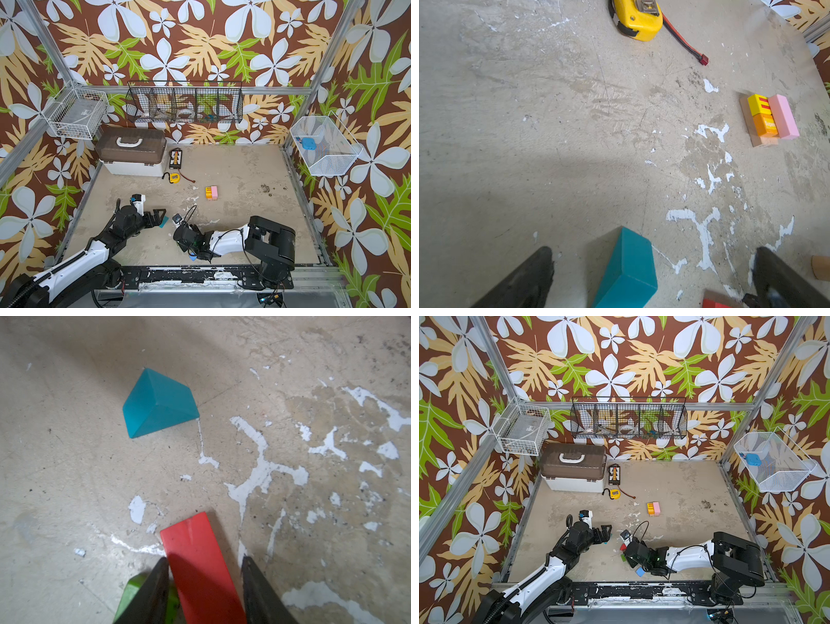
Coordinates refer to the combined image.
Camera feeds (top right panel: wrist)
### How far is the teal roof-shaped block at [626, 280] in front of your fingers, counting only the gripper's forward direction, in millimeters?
Roughly 17 mm ahead of the tips.

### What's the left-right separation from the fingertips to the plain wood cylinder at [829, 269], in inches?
Best guess: 9.3 in right.

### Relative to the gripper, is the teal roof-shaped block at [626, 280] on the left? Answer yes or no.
yes

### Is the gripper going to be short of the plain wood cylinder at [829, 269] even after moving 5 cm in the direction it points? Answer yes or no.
yes

